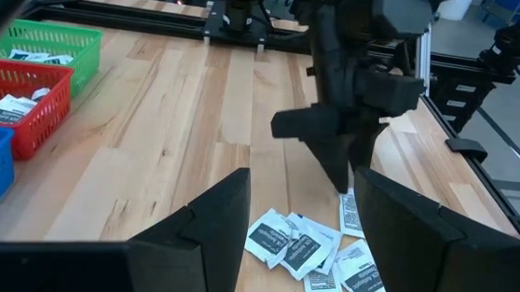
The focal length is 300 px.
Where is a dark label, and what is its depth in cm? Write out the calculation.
Location: (271, 240)
Edge pixels: (255, 229), (283, 247)
Apparent size = sqrt((283 - 255)**2 + (247 - 229)**2) = 33 px
Physical size ~ 3.2 cm
Distance from the camera = focal length * physical size / apparent size = 300 * 3.2 / 33 = 29.1 cm
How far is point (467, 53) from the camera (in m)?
3.04
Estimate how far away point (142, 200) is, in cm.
30.4
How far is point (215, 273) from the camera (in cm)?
6.6
